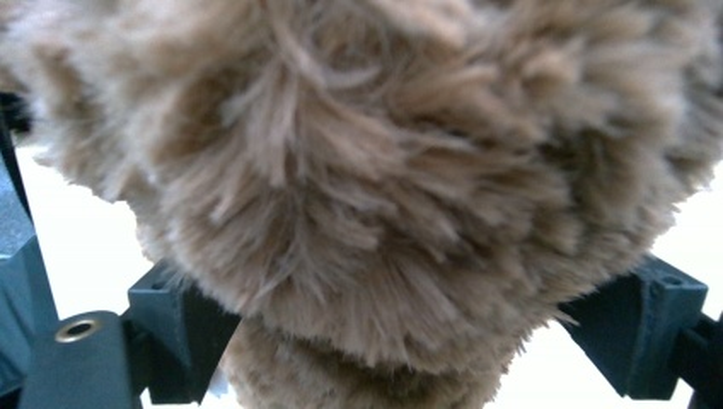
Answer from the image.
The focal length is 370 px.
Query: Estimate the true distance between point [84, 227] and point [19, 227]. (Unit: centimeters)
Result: 4.6
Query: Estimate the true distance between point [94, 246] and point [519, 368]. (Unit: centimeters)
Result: 29.4
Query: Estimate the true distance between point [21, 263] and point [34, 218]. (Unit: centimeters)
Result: 3.8
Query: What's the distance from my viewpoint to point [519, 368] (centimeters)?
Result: 21.4
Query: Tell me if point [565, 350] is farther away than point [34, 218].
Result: nope
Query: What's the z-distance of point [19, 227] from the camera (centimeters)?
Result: 27.2
